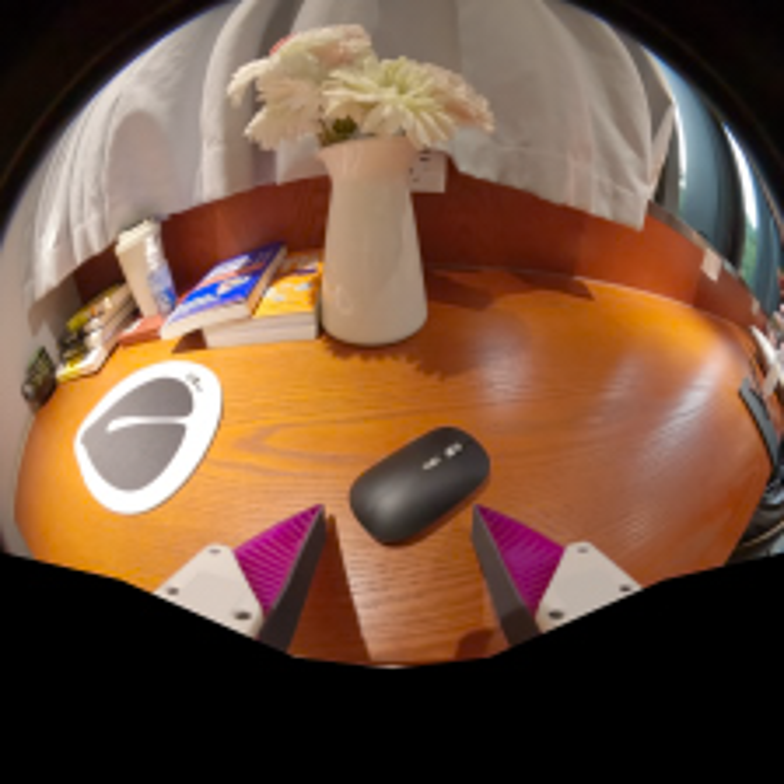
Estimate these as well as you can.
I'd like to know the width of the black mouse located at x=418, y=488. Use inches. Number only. 2.3
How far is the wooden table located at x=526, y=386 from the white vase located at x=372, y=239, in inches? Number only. 8.4
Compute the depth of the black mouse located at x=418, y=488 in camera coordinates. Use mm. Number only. 189
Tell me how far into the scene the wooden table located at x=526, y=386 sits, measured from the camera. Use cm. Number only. 29.5
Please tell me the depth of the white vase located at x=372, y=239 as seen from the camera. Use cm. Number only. 27.1
